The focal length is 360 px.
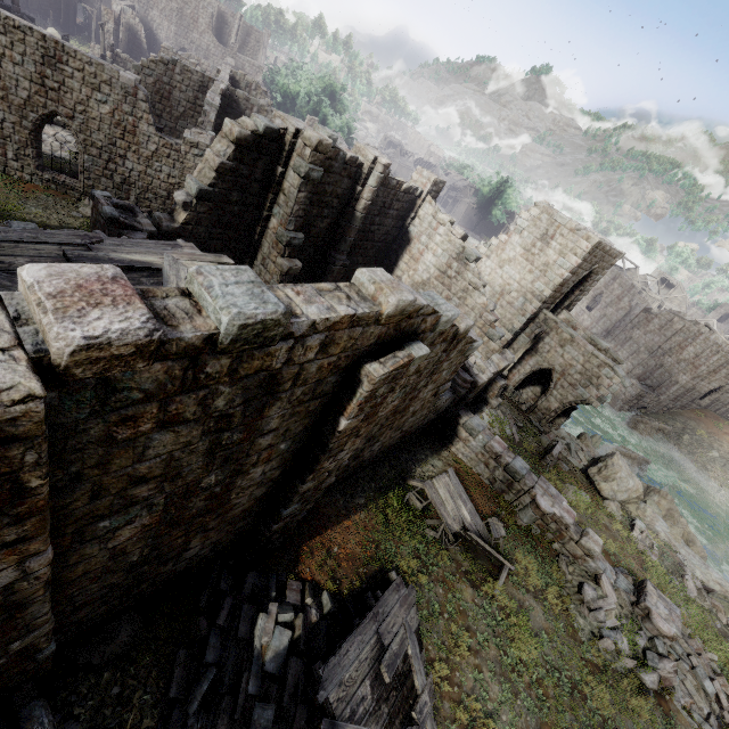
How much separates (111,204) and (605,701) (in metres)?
19.8

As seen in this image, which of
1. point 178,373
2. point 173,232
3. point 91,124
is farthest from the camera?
point 91,124

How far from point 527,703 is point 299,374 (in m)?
10.6

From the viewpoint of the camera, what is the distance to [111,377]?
2.65 m

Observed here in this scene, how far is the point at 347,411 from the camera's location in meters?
5.84

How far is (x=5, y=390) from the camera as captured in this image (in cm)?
193

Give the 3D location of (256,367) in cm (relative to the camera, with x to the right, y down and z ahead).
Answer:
(-112, 3, 381)

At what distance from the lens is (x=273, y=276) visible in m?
14.4

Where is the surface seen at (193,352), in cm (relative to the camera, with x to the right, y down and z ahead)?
(-142, -10, 303)

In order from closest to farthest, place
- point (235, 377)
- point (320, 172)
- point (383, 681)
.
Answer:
1. point (235, 377)
2. point (383, 681)
3. point (320, 172)

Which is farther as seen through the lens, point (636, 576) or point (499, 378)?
point (499, 378)

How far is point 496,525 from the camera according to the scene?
41.7 ft

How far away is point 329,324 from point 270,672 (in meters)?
6.94

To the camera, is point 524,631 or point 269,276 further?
point 269,276

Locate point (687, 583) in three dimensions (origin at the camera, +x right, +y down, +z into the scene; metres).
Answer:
(13.70, 9.31, 15.47)

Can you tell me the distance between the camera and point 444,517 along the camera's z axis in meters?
12.1

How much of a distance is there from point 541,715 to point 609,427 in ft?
106

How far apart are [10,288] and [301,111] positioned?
63716mm

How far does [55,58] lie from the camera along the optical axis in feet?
50.8

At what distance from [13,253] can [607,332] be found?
2137 inches

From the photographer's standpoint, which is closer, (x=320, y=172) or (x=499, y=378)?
(x=320, y=172)

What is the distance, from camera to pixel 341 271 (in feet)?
60.8

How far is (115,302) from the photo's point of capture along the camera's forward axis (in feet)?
8.30
